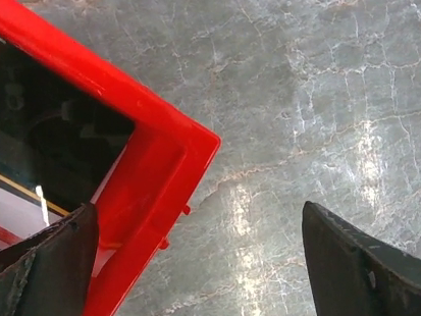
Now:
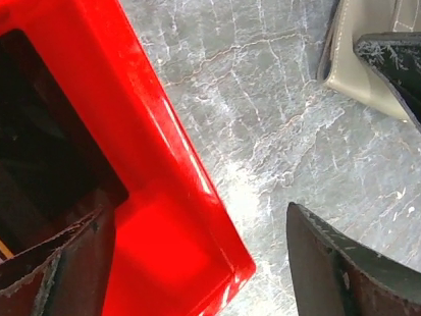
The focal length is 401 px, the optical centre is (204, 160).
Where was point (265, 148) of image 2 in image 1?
[388, 215]
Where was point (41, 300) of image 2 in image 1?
on the gripper
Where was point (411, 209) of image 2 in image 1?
out of view
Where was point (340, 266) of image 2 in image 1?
on the gripper
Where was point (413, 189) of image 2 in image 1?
out of view
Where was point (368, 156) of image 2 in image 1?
out of view
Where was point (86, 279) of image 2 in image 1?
on the gripper
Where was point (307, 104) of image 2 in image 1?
out of view
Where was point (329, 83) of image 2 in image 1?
out of view
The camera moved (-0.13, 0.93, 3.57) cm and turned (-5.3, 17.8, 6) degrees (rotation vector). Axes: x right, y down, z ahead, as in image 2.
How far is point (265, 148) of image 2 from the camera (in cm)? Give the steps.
In image 1: (388, 215)
Lens distortion: small
Without the rotation = (388, 215) rotated by (5.3, -17.8, -6) degrees = (254, 163)
Parallax in y = 163 - 148 = 15 px
Pixels from centre = 163 - 160 = 3 px
Depth = (focal length * move down - pixels from centre * move ahead) / parallax = (401 * 0.93 - 3 * 3.57) / 15 = (372.93 - 10.71) / 15 = 362.22 / 15 = 24.1 cm
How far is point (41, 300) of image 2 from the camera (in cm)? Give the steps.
In image 1: it moves with the camera, so can't triangulate
Estimated depth ~ 8.0 cm
